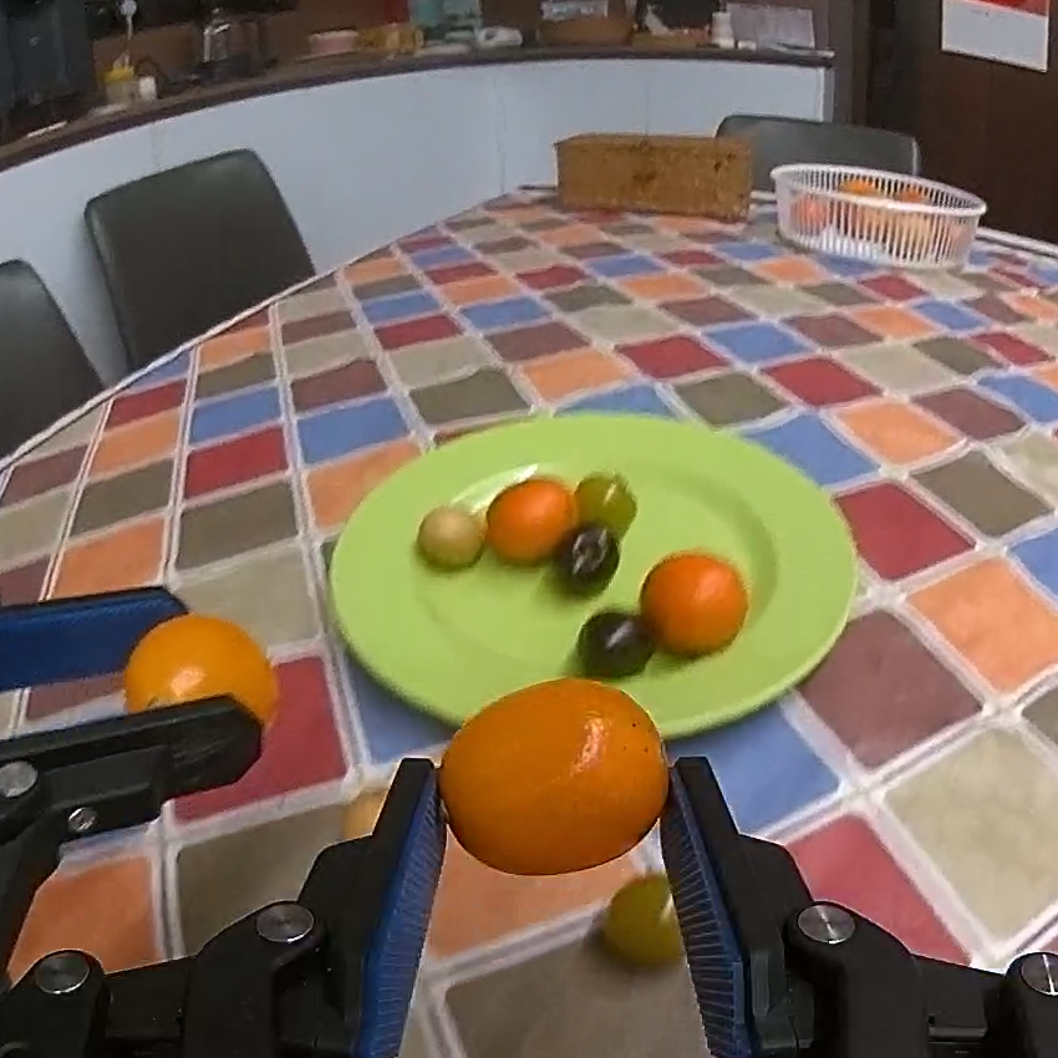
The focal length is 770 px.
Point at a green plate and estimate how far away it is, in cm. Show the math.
Pixel: (779, 537)
Endpoints: (329, 553), (861, 592)
Span in the image = √((861 - 329)² + (592 - 553)²) = 533 px
True span ≈ 22.1 cm
Distance = focal length · true span / span in the image = 770 · 22.1 / 533 = 31.9 cm
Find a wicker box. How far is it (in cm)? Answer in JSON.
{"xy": [651, 176], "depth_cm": 89.3}
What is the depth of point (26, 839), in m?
0.087
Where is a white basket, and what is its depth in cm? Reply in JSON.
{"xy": [875, 209], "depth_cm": 71.4}
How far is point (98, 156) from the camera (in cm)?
89.5
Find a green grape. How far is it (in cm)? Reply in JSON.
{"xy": [642, 919], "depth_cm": 18.5}
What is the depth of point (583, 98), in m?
1.782
